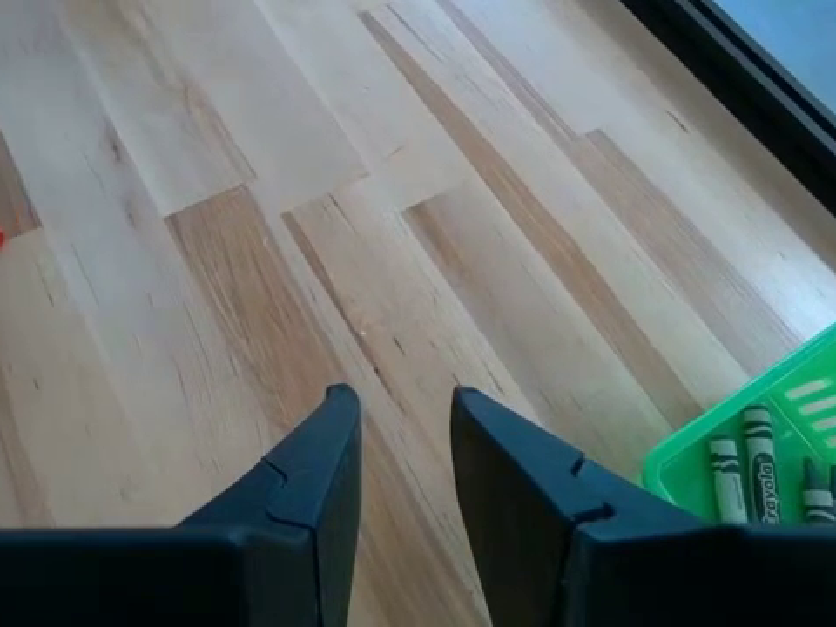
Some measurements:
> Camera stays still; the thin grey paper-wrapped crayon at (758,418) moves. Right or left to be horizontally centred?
left
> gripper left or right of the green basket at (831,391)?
left
